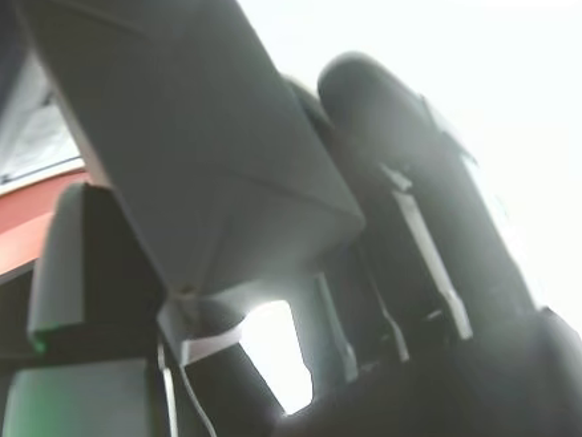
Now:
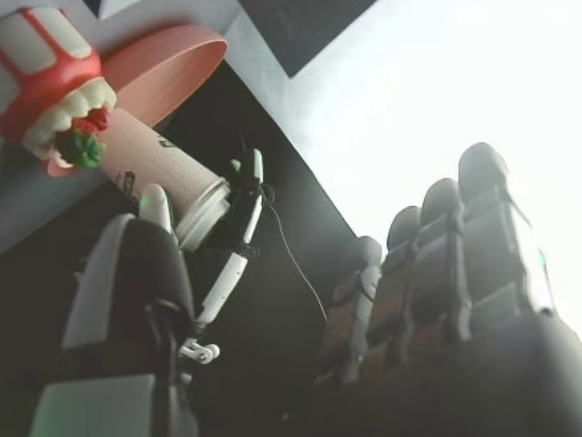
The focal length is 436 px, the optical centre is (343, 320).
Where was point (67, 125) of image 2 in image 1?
out of view
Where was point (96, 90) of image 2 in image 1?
out of view
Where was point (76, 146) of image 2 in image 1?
out of view
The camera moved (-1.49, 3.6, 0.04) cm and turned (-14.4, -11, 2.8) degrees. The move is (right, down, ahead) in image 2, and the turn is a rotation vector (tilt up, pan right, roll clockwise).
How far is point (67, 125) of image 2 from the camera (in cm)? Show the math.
Same point in image 1: out of view, so can't triangulate
Estimated depth ~ 20.6 cm
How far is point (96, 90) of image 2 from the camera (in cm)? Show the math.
Same point in image 1: out of view, so can't triangulate
Estimated depth ~ 21.0 cm
